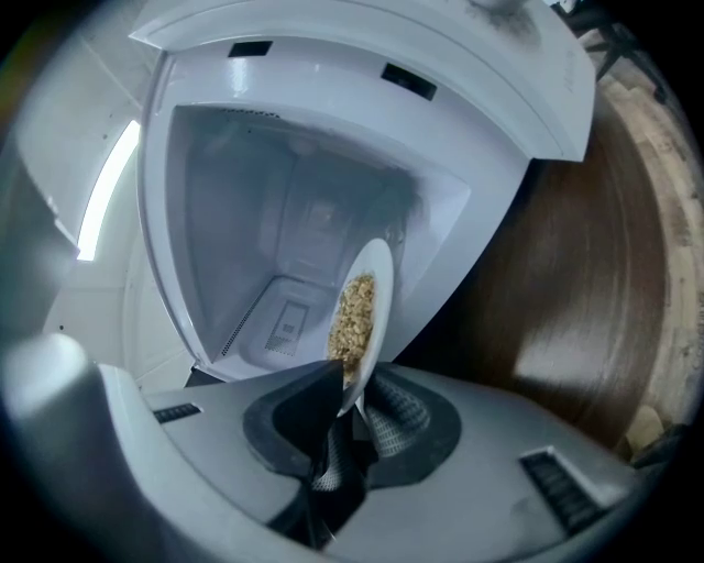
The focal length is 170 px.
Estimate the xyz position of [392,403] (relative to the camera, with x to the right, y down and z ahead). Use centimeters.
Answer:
(2.2, 7.0, 7.9)

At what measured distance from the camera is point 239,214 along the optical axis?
0.179 m

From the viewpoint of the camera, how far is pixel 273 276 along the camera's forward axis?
0.375m

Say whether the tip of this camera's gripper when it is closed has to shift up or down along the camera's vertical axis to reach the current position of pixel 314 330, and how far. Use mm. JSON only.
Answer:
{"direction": "down", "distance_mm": 54}

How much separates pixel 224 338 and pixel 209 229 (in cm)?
16.7

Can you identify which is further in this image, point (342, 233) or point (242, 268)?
point (342, 233)

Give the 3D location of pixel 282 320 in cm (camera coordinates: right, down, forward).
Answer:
(-14.5, 8.7, 32.2)

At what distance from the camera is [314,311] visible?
0.369 metres

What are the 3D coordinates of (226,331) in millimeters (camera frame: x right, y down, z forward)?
(-189, 80, 207)

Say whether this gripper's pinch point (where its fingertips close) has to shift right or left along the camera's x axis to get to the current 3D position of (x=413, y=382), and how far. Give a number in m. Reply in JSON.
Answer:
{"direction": "right", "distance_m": 0.038}

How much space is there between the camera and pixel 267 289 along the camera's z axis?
342 millimetres

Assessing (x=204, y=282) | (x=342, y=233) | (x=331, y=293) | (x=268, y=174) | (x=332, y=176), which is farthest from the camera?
(x=331, y=293)

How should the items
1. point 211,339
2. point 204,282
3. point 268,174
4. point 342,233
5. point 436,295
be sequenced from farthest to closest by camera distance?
point 342,233 > point 268,174 > point 211,339 > point 204,282 > point 436,295

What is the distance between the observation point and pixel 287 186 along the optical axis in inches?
11.09

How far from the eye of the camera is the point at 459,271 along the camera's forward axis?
0.306 feet

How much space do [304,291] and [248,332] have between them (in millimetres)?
169

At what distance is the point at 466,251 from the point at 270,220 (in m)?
0.326

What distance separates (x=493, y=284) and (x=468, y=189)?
0.064 meters

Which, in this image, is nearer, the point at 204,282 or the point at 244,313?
the point at 204,282

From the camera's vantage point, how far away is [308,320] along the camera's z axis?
1.136 ft

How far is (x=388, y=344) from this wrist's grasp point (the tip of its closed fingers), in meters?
0.045

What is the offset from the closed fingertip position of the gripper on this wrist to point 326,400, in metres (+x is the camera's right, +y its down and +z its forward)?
(-0.009, 0.020, -0.022)

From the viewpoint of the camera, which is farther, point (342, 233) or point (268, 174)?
point (342, 233)

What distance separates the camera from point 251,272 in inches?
11.09

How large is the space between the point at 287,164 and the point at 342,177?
0.333 ft

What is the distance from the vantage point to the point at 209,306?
0.515 feet

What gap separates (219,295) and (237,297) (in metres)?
0.059
